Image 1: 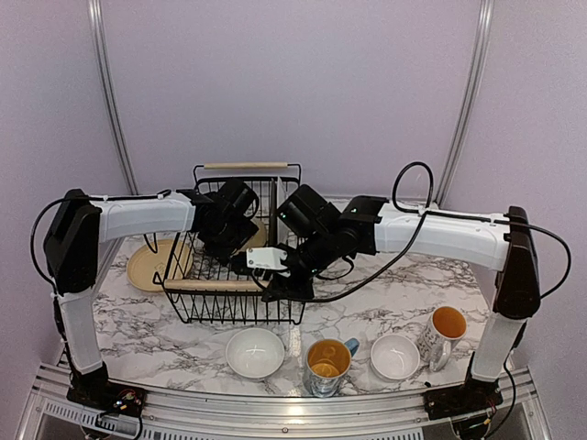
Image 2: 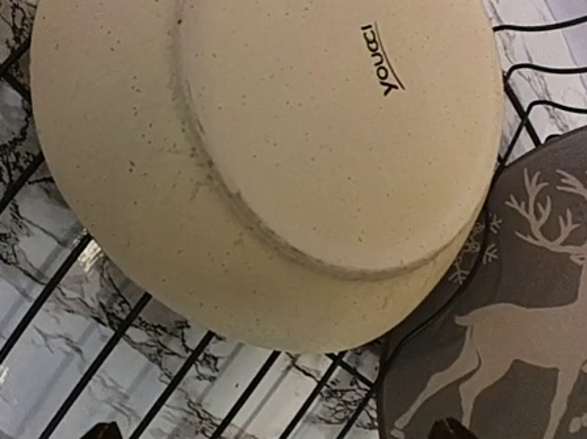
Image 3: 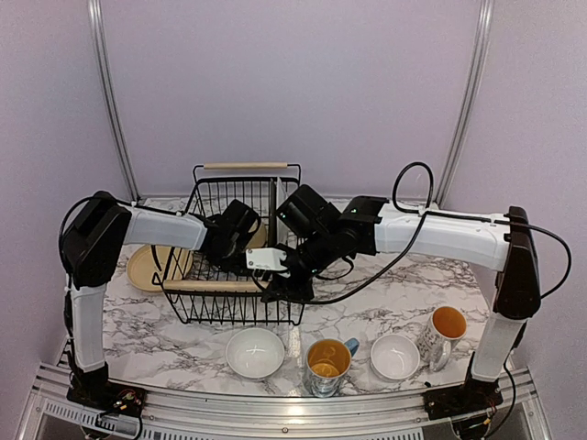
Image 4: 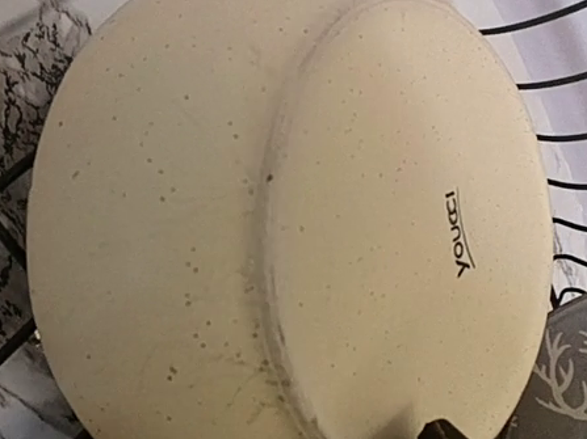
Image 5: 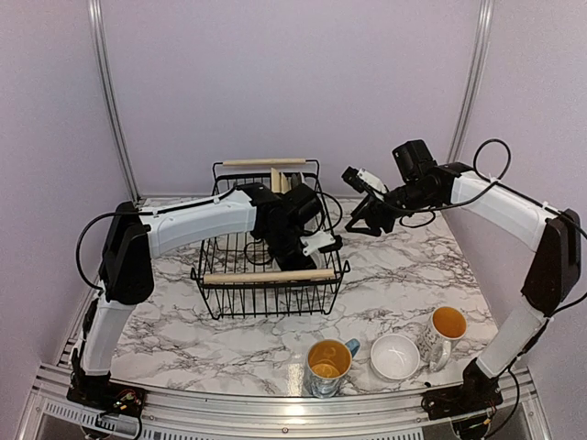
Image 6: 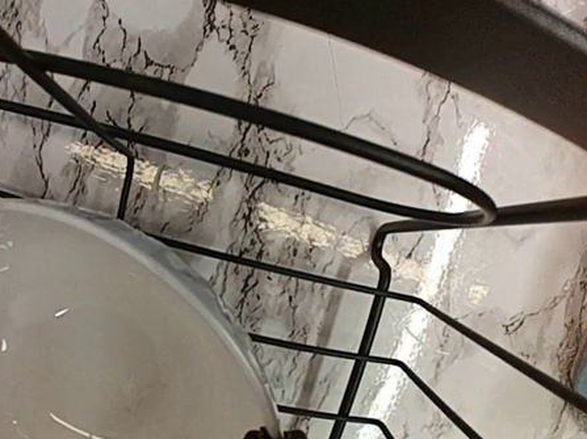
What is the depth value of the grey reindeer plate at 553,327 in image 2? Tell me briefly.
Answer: Somewhere near 15.5 cm.
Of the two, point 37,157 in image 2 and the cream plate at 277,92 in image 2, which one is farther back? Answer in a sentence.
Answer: It's point 37,157 in image 2.
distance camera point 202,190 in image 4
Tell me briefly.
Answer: Estimated at 6.5 cm.
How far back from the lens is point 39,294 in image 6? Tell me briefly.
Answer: Roughly 12.0 cm.
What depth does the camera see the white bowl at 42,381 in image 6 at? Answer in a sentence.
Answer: It's about 12.4 cm away.
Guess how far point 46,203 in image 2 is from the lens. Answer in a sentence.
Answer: It's roughly 13.3 cm from the lens.
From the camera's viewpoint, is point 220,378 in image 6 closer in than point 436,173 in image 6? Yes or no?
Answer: no
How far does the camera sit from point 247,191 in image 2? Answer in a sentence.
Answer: It's roughly 10.7 cm from the lens.
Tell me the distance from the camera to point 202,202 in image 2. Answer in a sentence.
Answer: I'd estimate 10.7 cm.
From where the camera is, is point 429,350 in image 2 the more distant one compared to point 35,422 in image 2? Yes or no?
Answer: yes
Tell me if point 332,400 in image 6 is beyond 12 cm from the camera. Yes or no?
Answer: yes
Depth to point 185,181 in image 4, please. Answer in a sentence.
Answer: The camera is 6.5 cm from point 185,181 in image 4.
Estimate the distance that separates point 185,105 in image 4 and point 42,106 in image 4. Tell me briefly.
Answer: Best guess: 6.5 cm.
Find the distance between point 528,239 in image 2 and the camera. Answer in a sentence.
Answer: Its depth is about 18.6 cm.
